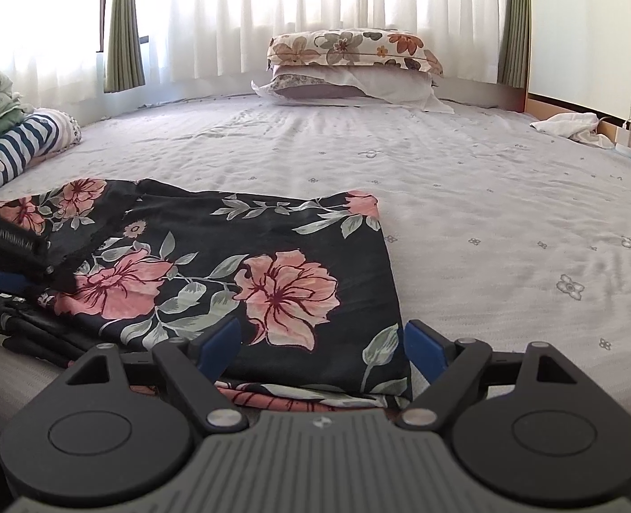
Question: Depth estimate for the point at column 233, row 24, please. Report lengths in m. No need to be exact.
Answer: Looking through the camera, the point at column 233, row 24 is about 1.39 m away.

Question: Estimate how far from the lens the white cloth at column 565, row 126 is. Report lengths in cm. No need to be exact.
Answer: Along the camera's viewing axis, the white cloth at column 565, row 126 is 86 cm out.

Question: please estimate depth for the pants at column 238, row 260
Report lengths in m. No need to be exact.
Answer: Measured from the camera, the pants at column 238, row 260 is 0.25 m away.

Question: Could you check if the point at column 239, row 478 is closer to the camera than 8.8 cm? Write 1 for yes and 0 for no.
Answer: 1

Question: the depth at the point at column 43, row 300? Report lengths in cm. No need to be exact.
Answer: The point at column 43, row 300 sits 19 cm from the camera.

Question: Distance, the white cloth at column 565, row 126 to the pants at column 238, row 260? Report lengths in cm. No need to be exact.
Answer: The vector from the white cloth at column 565, row 126 to the pants at column 238, row 260 has a length of 119 cm.

